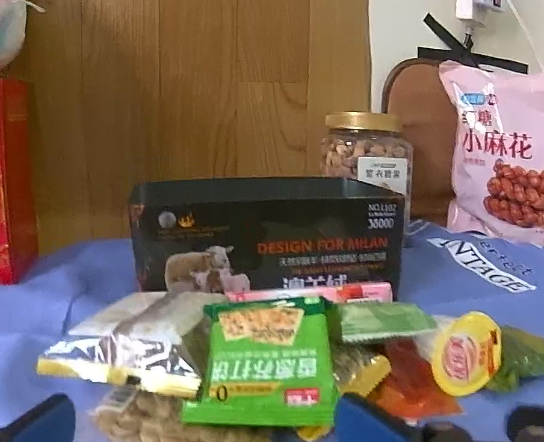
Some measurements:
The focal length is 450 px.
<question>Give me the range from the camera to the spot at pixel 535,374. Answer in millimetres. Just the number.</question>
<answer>235</answer>
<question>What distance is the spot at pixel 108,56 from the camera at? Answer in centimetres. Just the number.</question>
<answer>45.8</answer>
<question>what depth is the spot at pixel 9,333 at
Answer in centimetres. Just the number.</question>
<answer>25.7</answer>
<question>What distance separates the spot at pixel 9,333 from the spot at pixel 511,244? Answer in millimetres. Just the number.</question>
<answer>516</answer>
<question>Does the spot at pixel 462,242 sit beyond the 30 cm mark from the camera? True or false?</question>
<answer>true</answer>
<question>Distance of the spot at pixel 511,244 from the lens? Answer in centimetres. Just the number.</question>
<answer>48.0</answer>
